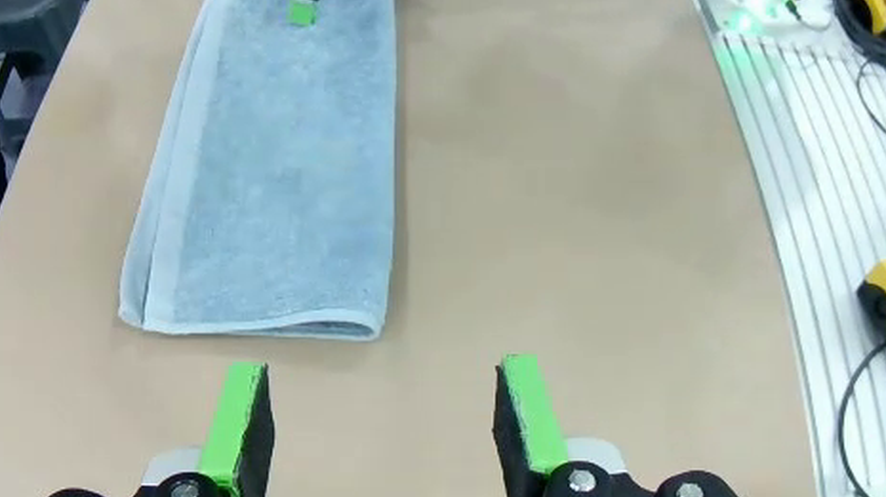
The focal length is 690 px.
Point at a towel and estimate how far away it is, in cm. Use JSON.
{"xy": [263, 225], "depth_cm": 47.6}
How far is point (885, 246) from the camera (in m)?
0.652
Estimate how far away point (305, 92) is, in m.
0.544
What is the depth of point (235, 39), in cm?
57.5
